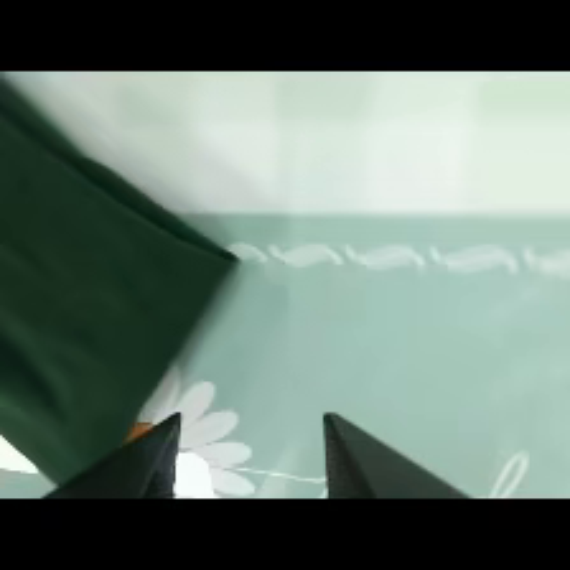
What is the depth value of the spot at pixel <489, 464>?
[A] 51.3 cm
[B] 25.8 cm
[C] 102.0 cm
[B] 25.8 cm
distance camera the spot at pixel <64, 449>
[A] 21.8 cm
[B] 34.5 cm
[B] 34.5 cm
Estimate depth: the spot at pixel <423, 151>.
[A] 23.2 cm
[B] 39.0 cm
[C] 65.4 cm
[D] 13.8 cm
[A] 23.2 cm
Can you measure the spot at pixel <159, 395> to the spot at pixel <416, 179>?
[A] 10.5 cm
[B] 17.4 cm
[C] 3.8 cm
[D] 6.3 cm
[B] 17.4 cm
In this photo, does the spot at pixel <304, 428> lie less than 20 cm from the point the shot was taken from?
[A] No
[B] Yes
[A] No
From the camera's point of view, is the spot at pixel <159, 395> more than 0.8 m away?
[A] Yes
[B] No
[B] No
